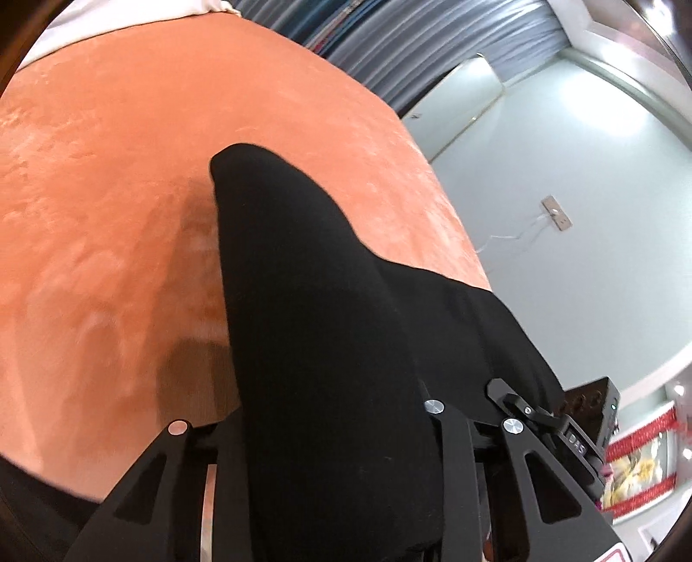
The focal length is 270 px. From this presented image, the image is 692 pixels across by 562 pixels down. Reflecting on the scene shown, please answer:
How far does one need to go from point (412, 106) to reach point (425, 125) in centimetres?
32.5

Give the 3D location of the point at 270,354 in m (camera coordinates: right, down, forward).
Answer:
(-0.022, 0.018, 0.072)

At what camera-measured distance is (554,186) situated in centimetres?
124.0

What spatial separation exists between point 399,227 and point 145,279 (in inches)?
14.89

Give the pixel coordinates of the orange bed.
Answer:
(107, 194)

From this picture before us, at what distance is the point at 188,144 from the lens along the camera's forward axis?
206 mm

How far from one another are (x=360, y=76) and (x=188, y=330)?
2.141m

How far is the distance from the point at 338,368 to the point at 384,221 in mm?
362

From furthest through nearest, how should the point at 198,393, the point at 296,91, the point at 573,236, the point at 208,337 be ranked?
the point at 573,236 > the point at 296,91 > the point at 208,337 > the point at 198,393

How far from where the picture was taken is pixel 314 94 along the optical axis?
0.559 meters

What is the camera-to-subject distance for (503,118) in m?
1.621

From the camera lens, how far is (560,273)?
1165mm

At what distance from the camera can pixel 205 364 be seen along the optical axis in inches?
5.37

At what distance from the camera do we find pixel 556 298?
1.164m

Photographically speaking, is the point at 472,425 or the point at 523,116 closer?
the point at 472,425

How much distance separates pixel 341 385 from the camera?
0.065 metres

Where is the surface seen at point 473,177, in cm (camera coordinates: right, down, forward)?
(93.8, -83.2, 174.0)
